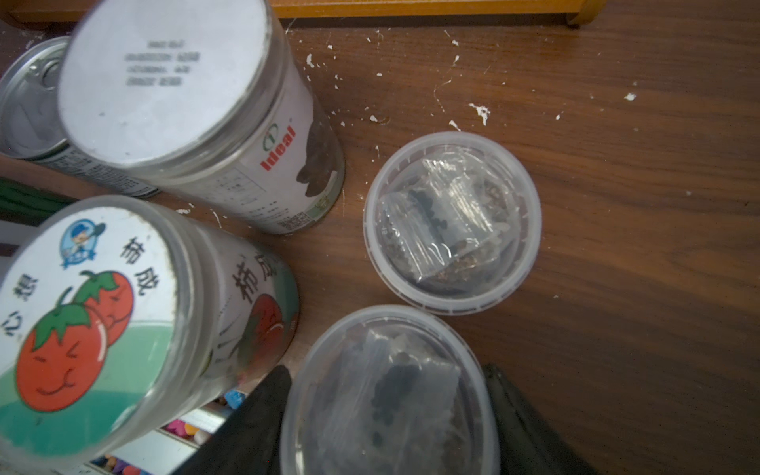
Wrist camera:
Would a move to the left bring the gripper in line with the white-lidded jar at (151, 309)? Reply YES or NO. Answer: YES
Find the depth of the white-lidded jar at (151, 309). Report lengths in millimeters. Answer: Somewhere near 88 mm.
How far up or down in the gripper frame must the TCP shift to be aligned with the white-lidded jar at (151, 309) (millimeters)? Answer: Nudge it 27 mm up.
